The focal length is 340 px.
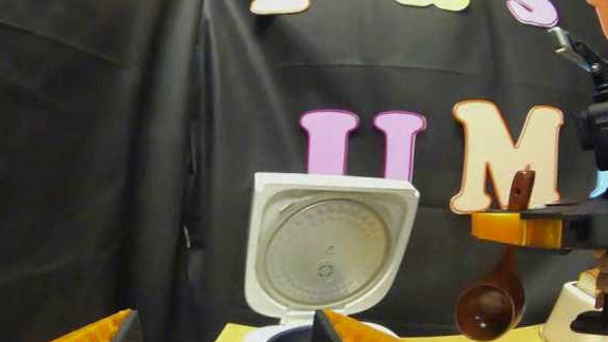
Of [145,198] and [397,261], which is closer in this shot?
[397,261]

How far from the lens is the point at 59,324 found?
0.38 m

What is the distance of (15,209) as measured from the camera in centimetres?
32.2

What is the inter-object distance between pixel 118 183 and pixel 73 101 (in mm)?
206

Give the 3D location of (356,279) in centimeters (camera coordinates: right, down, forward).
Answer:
(8.4, 18.1, 47.8)

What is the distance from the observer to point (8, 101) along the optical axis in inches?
11.64

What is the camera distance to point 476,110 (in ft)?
2.64

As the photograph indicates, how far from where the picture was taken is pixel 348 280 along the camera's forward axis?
47.5cm

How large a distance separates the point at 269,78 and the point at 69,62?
1.972 ft

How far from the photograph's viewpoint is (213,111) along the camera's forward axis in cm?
83.7

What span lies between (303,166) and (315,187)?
507 millimetres

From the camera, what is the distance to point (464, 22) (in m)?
0.83

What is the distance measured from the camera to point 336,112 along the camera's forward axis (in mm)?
897

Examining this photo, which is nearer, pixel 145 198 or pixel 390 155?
pixel 145 198

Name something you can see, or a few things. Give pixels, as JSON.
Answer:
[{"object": "wooden spoon", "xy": [493, 301]}]

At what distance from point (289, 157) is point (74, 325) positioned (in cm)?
70.1

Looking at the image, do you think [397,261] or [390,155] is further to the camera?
[390,155]

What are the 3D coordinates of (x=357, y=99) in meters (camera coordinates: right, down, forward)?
(0.148, -0.214, 0.884)
